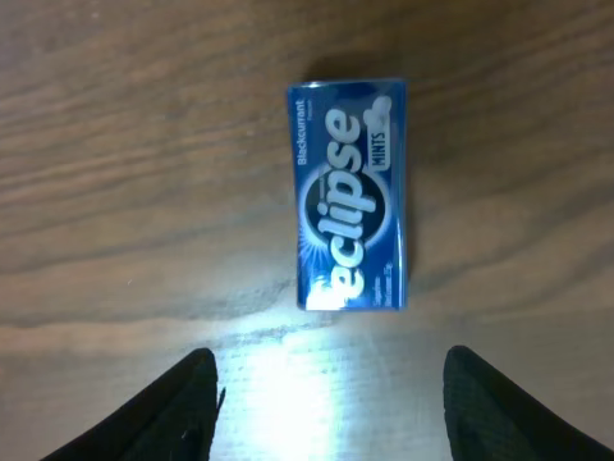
[request] distance gripper fingertips→the blue Eclipse pack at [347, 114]?
A. 8 centimeters
B. 12 centimeters
[reply] A
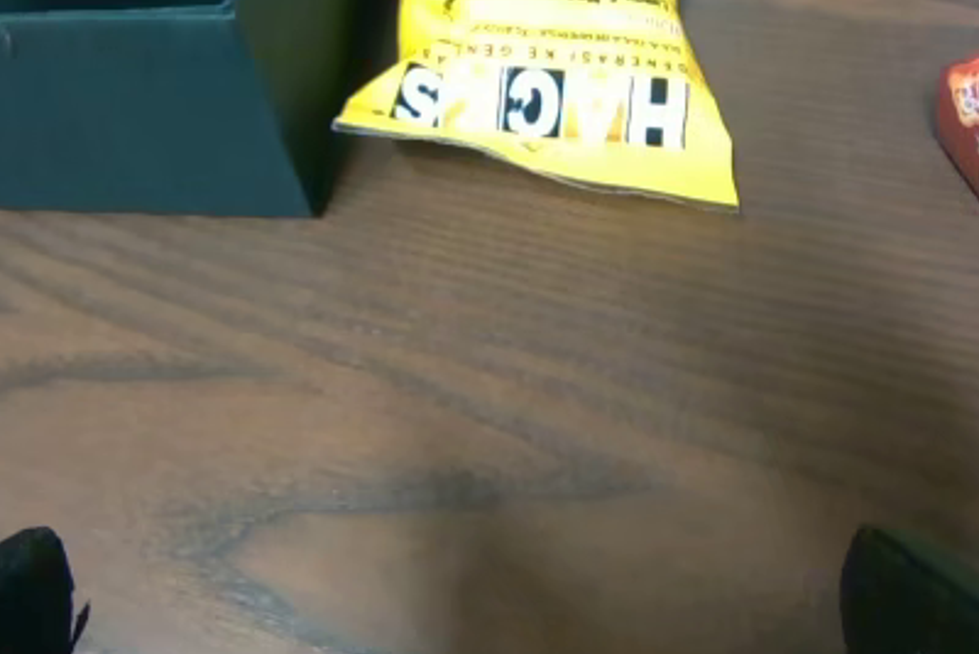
[request] distance gripper fingertips→the yellow packet?
A. 17 centimeters
B. 28 centimeters
[reply] A
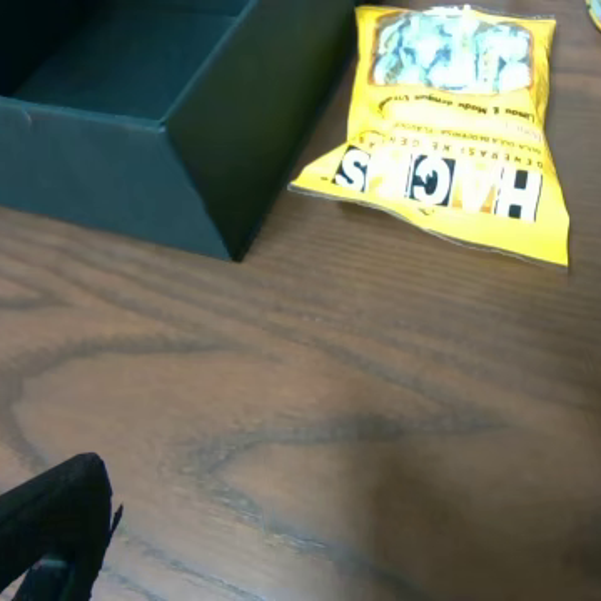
[request] distance gripper fingertips→the yellow packet?
A. 11 centimeters
B. 16 centimeters
C. 24 centimeters
[reply] B
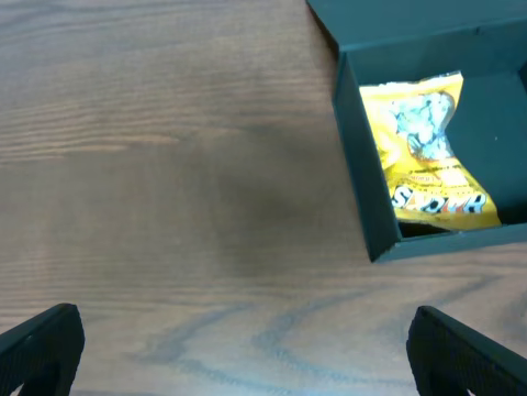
[request] distance gripper fingertips→the lid?
A. 37 centimeters
B. 67 centimeters
[reply] A
